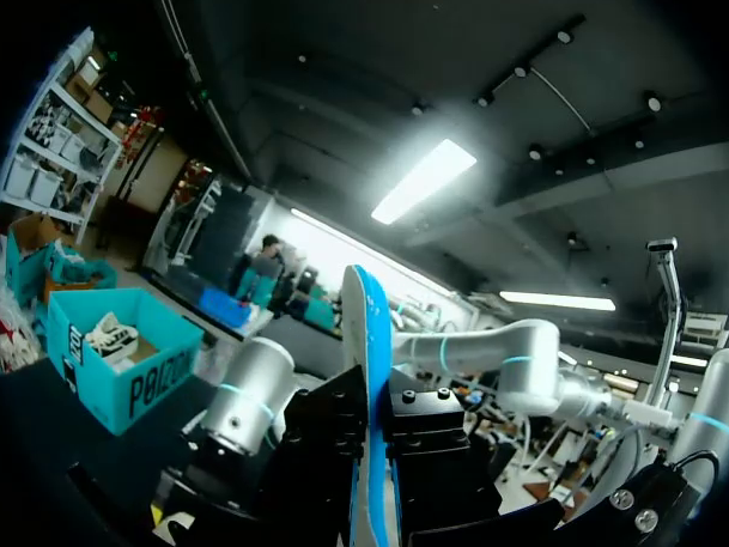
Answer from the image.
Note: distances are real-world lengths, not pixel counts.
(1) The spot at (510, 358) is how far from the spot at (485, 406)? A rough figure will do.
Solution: It comes to 1.96 m.
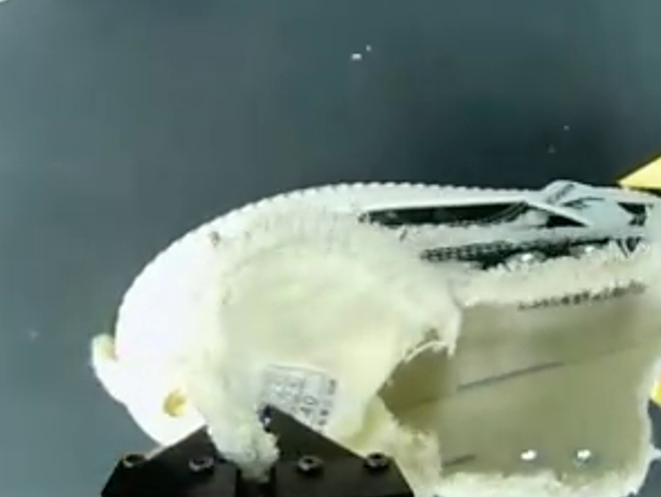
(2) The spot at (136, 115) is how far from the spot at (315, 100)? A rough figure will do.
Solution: It comes to 0.08 m.
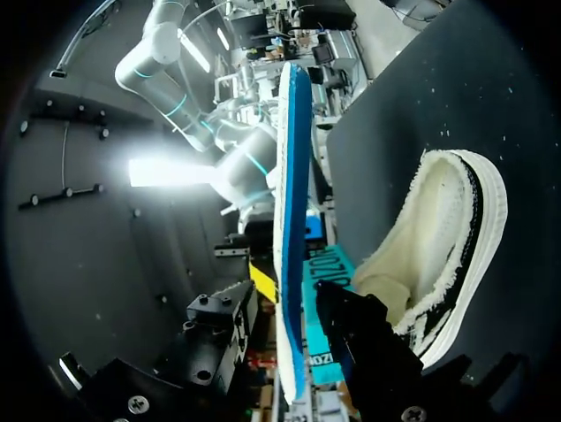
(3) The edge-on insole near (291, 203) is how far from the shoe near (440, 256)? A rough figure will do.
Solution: It comes to 0.16 m.
